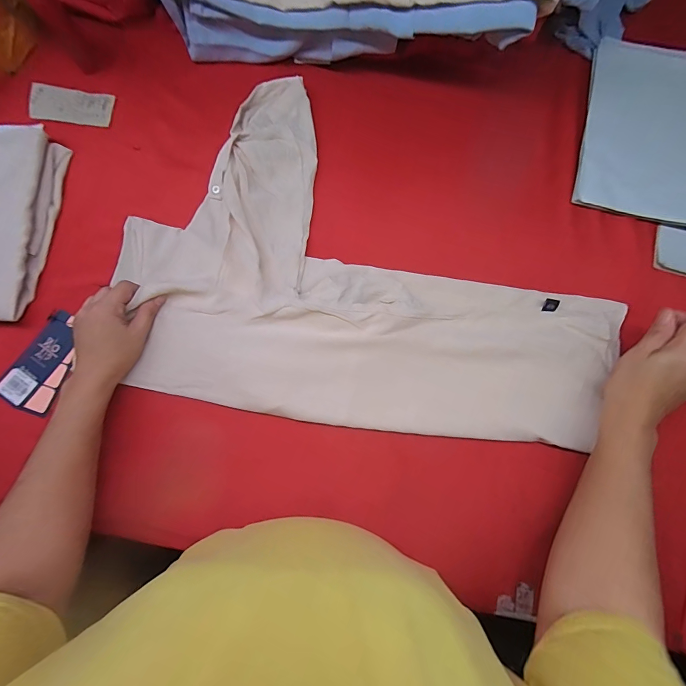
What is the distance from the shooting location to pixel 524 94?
19.95 inches

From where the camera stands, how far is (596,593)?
0.295 meters

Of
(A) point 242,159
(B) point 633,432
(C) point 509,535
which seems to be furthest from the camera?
(A) point 242,159

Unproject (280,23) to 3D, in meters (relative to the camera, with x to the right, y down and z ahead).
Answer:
(-0.077, -0.393, 0.426)

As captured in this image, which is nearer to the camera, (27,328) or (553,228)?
(27,328)

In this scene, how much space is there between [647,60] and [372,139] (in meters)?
0.406

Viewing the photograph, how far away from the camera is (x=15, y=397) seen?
0.403 meters

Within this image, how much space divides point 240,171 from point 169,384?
285mm

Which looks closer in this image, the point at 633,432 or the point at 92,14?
the point at 633,432

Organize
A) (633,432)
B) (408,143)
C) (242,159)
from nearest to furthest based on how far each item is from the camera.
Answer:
(633,432), (242,159), (408,143)

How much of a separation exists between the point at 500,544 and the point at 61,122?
2.510ft

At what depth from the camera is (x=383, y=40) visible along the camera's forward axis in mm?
442

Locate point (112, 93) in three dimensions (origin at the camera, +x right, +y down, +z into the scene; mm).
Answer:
(-325, -351, 489)

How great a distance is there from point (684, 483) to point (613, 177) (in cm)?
39.4

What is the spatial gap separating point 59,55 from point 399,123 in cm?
47.7

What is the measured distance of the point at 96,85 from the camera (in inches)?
19.20

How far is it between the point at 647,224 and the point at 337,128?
0.439 meters

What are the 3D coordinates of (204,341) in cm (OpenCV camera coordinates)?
(-16.2, -0.2, 40.5)

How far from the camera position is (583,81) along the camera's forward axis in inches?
19.47

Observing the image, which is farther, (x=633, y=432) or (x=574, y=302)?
(x=574, y=302)

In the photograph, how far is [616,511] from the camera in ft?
1.041

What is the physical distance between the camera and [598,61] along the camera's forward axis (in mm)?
494

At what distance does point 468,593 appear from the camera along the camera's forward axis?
38.6 cm
